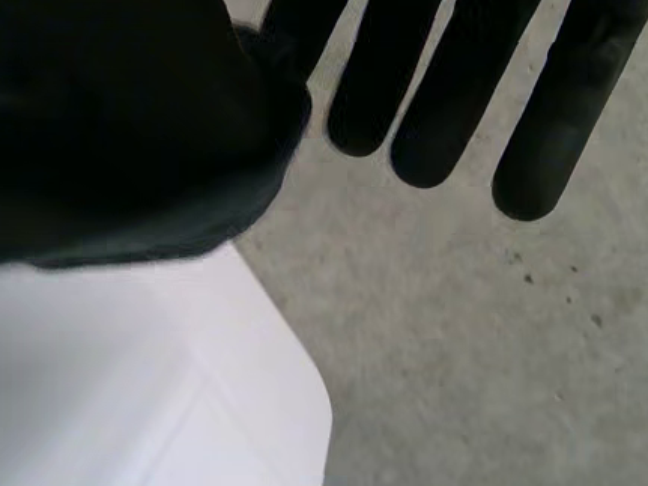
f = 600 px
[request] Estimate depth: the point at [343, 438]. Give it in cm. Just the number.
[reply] 58.6
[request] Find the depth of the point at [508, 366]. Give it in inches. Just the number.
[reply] 21.6
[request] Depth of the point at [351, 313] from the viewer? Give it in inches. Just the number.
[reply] 21.7
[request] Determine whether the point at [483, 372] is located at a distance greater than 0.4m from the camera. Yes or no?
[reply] Yes.
